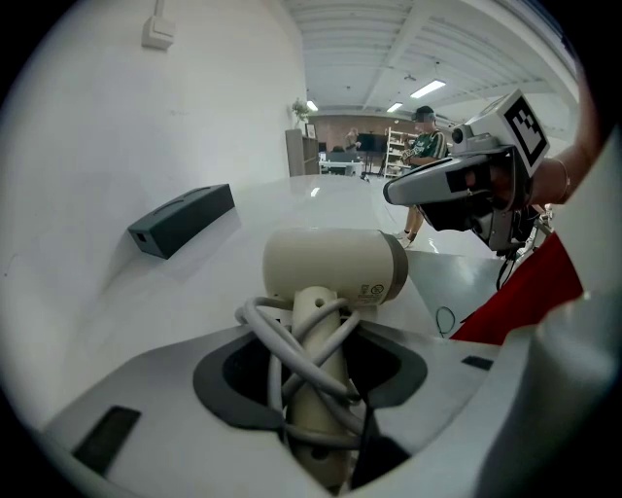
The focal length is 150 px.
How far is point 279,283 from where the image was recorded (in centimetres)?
11.9

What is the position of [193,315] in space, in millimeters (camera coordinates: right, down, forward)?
(-139, 81, 138)

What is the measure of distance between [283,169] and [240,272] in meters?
1.093

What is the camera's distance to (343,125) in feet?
11.881

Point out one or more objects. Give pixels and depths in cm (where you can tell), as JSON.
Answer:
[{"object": "grey cord", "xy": [283, 340]}, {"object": "box", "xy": [183, 219], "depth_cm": 24.2}, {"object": "barrel", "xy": [334, 265], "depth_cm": 11.6}]

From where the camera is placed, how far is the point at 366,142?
3.578m

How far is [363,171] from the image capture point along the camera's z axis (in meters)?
4.125

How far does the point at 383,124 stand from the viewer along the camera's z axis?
3.335m

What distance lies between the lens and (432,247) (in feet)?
5.354

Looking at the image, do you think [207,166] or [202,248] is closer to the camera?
[202,248]

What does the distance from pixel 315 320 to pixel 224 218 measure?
0.353m

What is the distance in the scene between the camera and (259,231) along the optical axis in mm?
282

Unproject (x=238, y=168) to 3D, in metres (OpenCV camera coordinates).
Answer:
(-0.324, -0.357, 0.576)

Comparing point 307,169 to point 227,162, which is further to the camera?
point 307,169

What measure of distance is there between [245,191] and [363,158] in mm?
4513

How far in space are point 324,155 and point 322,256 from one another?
4021 millimetres

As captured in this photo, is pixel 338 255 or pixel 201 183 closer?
pixel 338 255

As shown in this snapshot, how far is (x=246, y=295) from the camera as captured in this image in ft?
0.537
